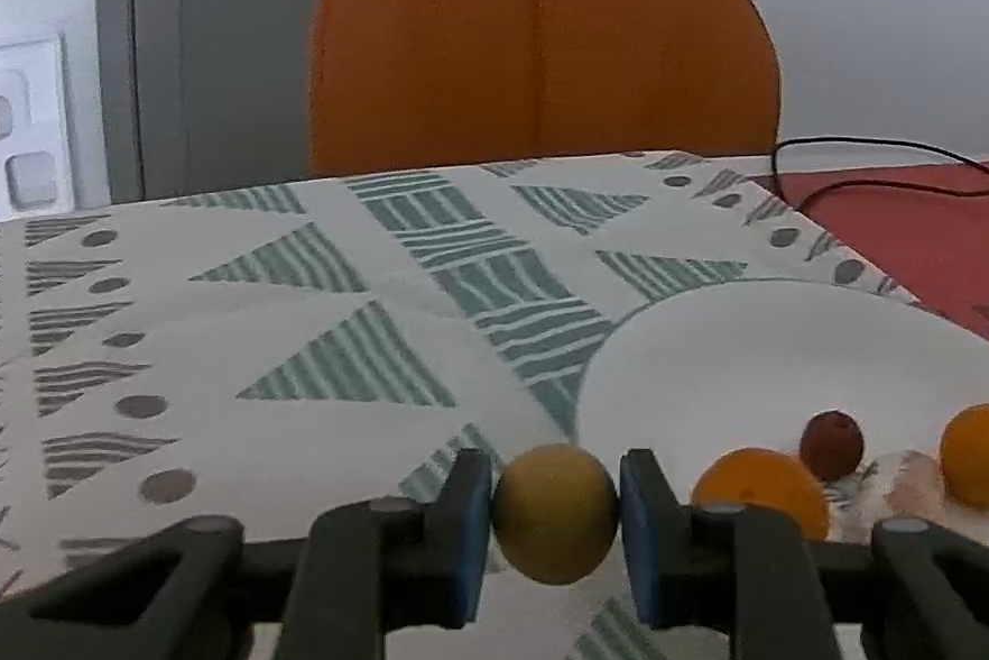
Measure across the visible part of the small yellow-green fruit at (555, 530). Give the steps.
Physical size ≈ 2.3 cm
Endpoints: (555, 445), (555, 584)
Size in pixels = 584 - 445 = 139 px
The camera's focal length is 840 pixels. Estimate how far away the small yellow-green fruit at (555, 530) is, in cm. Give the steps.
Depth = focal length × physical size / size in pixels = 840 × 2.3 / 139 = 13.9 cm
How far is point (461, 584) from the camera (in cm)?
9.5
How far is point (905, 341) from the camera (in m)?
0.328
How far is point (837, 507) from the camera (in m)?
0.270
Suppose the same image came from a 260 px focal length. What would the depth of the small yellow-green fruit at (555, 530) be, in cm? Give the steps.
Depth = focal length × physical size / size in pixels = 260 × 2.3 / 139 = 4.3 cm
